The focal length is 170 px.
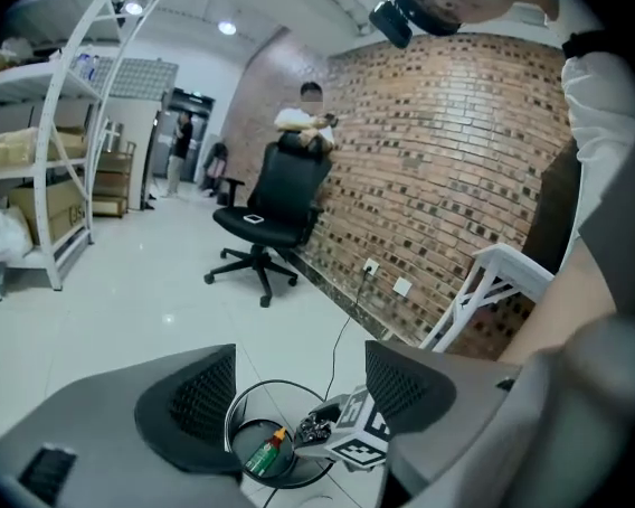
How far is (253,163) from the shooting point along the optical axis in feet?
8.173

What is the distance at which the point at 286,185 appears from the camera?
1.168m

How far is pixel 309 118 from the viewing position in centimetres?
113.0

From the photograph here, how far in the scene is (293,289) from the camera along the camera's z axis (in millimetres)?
1280

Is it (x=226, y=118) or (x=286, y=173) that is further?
(x=226, y=118)

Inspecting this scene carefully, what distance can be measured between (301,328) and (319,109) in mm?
2051

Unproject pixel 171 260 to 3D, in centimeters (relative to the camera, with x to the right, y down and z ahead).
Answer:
(-101.7, 3.6, 94.1)

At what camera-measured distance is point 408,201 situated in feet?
3.207

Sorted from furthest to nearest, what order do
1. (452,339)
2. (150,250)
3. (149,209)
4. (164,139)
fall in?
(164,139)
(149,209)
(150,250)
(452,339)

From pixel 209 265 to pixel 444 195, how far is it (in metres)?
1.594

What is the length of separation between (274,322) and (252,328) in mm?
138

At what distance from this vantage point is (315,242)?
1.508 metres

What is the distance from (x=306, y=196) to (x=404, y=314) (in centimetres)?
103.0

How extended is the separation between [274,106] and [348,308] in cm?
303.6

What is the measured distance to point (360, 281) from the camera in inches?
47.15

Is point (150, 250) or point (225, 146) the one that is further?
point (225, 146)

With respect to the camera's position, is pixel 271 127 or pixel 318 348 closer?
pixel 318 348

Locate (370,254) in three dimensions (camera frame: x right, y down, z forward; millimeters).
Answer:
(368, 3, 1153)

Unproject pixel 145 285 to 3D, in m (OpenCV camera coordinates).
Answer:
(-0.923, 0.167, 0.645)

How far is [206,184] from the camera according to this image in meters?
3.635

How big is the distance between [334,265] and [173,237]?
4.745 feet

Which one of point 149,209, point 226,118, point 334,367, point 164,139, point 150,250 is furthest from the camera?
point 226,118

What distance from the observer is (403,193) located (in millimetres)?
1000
